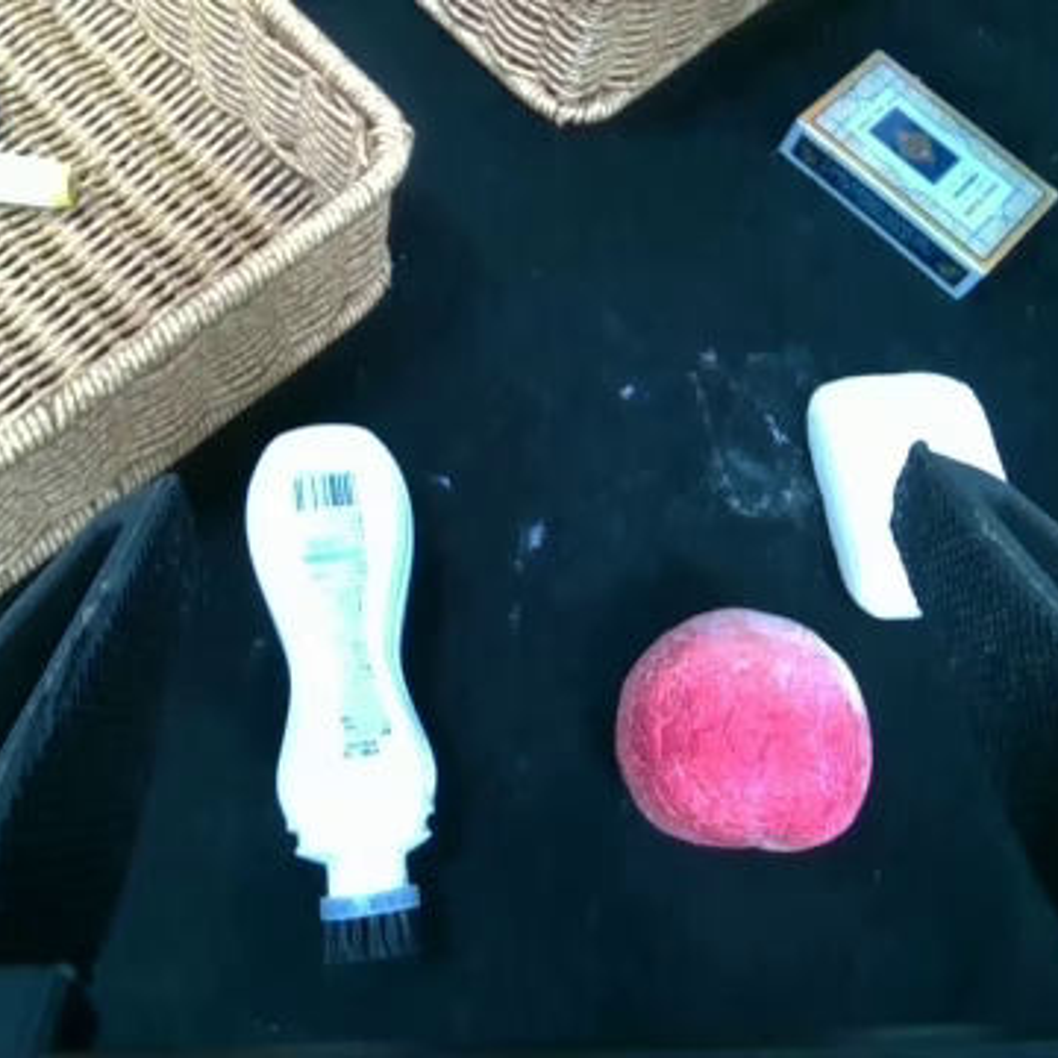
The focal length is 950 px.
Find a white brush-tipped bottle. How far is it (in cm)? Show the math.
Position in the image: (330, 512)
Opposite edges: (318, 426), (379, 957)
Apparent span = sqrt((379 - 318)^2 + (957 - 426)^2) = 534 px
Real span ≈ 14.7 cm
Depth = focal length * real span / apparent span = 950 * 14.7 / 534 = 26.2 cm
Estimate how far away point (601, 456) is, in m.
0.332
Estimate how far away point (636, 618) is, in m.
0.313
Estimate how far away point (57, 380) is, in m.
0.306
